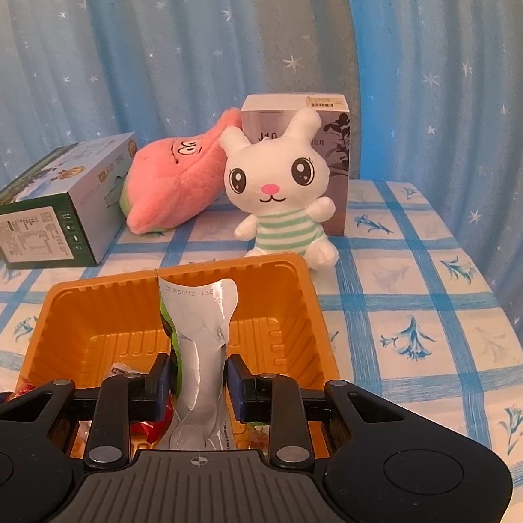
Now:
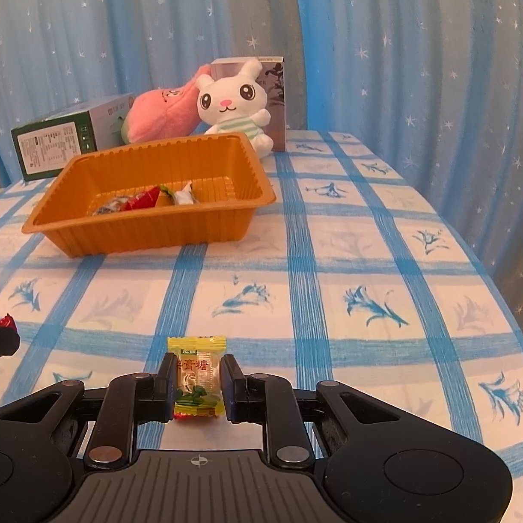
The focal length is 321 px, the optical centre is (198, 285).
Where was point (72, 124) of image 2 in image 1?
[50, 210]
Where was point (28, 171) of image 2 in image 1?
[10, 259]
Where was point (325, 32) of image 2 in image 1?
[384, 48]
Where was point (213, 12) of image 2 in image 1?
[232, 17]
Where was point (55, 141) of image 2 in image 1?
[33, 228]
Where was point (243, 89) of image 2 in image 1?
[297, 166]
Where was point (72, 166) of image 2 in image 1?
[50, 311]
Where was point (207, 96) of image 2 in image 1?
[240, 174]
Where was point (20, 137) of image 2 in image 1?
out of view
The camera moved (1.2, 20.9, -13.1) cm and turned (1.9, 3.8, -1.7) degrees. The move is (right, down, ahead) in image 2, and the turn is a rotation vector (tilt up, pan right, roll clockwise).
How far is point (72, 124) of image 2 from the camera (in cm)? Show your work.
Same point in image 1: (50, 210)
Lens distortion: too large to triangulate
Depth ≈ 52.4 cm
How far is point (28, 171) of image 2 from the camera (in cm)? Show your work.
Same point in image 1: (10, 259)
Lens distortion: too large to triangulate
Depth ≈ 59.9 cm
